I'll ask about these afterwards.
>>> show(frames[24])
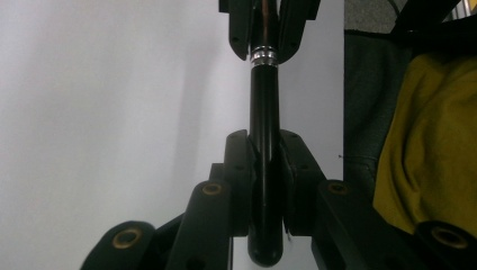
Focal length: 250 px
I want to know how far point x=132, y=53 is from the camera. About 17.4 cm
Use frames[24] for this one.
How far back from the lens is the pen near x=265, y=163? About 8.6 cm
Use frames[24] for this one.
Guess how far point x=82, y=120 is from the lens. About 15.9 cm
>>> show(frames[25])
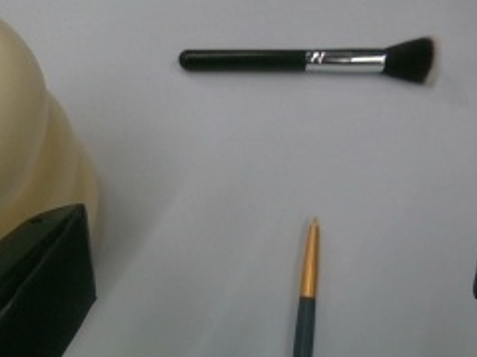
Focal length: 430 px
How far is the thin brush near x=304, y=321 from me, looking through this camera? About 18.4 cm
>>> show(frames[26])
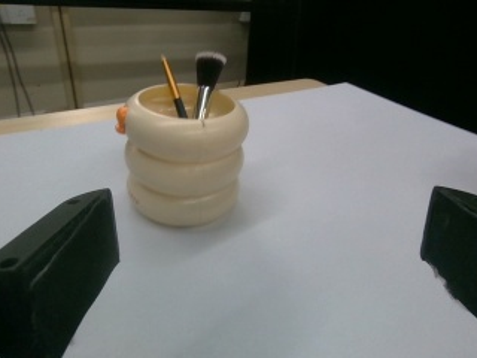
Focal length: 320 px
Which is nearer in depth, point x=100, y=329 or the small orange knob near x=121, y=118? Point x=100, y=329
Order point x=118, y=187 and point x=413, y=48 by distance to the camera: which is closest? Point x=118, y=187
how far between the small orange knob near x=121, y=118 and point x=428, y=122 About 52.7 cm
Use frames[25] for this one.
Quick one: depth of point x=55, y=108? About 16.9 cm
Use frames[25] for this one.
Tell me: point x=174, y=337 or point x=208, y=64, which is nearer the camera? Point x=174, y=337
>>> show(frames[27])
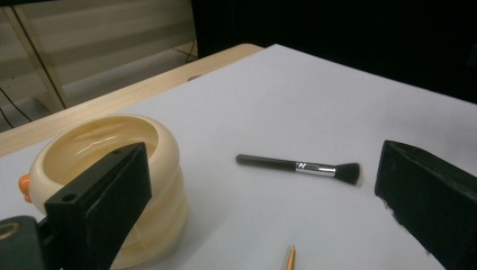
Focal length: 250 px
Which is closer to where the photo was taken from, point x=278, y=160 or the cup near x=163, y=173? The cup near x=163, y=173
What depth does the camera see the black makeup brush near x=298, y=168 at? About 29.3 cm
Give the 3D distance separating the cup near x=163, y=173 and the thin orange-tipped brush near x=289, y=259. About 13.2 cm
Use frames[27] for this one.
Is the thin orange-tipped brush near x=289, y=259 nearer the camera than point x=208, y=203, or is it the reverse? The thin orange-tipped brush near x=289, y=259
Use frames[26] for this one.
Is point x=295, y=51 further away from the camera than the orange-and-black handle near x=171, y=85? Yes
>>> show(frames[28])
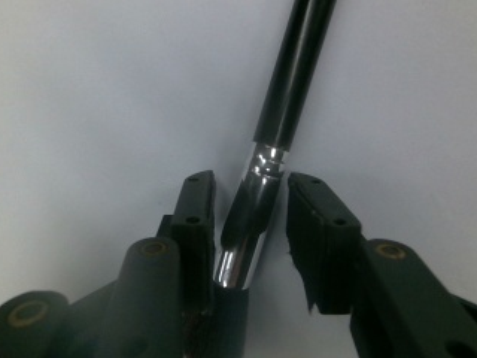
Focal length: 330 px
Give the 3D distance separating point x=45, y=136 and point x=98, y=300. About 8.0 cm
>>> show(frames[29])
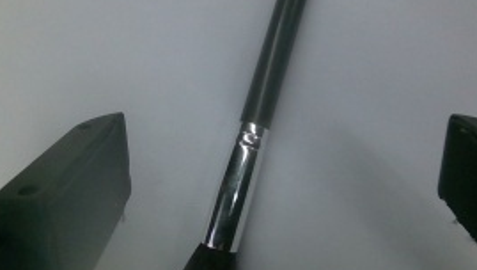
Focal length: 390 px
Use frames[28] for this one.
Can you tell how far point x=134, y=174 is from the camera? About 11.4 cm
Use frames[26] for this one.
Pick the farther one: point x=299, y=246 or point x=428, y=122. Point x=428, y=122
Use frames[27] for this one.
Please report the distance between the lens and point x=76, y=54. About 128.1 cm
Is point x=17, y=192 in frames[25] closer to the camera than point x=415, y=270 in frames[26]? Yes
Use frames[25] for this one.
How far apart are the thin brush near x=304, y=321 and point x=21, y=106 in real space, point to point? About 13.7 cm
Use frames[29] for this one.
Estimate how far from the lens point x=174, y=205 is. About 15.5 cm
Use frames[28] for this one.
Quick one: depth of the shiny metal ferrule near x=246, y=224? About 8.8 cm
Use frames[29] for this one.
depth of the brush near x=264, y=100 About 14.4 cm
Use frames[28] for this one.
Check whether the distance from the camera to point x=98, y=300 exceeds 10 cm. No
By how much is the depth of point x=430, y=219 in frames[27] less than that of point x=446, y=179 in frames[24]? 13.9 cm
